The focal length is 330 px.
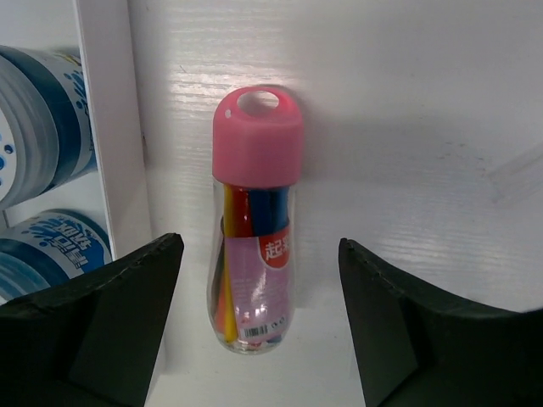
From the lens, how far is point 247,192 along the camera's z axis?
15.2cm

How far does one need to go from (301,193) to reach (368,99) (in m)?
0.061

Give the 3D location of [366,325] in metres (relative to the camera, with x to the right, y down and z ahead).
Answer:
(0.030, 0.038, 0.105)

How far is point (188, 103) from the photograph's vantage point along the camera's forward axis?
178 mm

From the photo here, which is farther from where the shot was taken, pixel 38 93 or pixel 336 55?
pixel 336 55

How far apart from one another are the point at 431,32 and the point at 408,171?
0.068m

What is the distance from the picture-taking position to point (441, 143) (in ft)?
0.565

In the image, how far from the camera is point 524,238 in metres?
0.185

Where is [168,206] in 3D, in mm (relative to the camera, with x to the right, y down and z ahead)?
(-62, 0, 201)

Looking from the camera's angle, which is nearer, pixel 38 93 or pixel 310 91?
pixel 38 93

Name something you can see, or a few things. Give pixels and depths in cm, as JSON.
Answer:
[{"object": "counter", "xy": [408, 102], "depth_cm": 16.7}, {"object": "pink-capped cylinder", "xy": [253, 217], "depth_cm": 15.6}, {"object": "tray", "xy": [108, 127], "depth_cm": 15.3}]

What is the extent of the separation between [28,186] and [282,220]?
108mm

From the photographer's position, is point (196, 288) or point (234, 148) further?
point (196, 288)

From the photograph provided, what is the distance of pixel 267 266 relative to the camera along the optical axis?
164 mm

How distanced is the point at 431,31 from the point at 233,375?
9.79 inches

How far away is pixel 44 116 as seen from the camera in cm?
12.8

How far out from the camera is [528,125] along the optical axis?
16.4 centimetres

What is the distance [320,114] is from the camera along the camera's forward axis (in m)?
0.174
